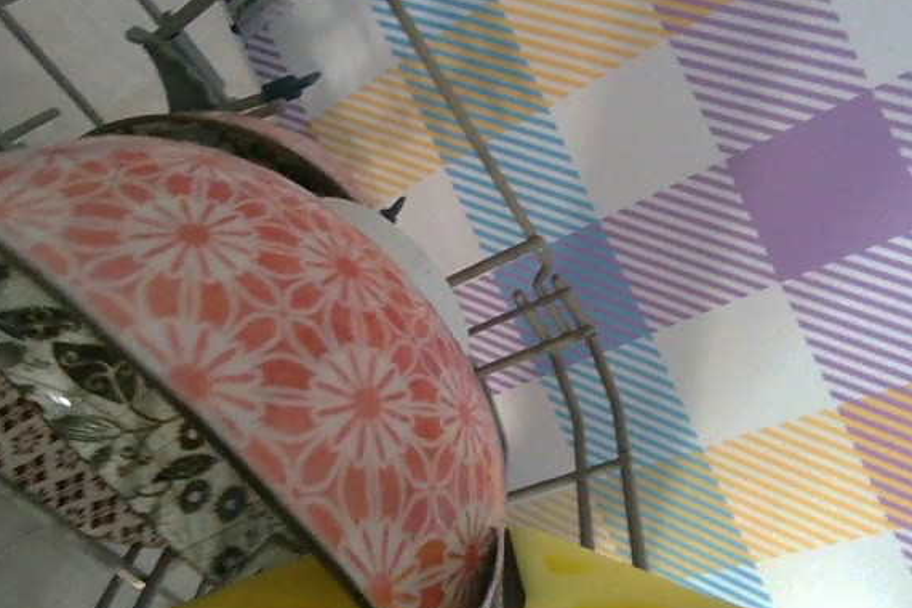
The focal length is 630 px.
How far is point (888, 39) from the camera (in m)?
0.366
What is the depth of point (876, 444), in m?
0.399
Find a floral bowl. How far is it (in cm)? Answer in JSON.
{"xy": [234, 356], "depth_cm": 6.0}
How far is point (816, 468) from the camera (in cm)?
41.4
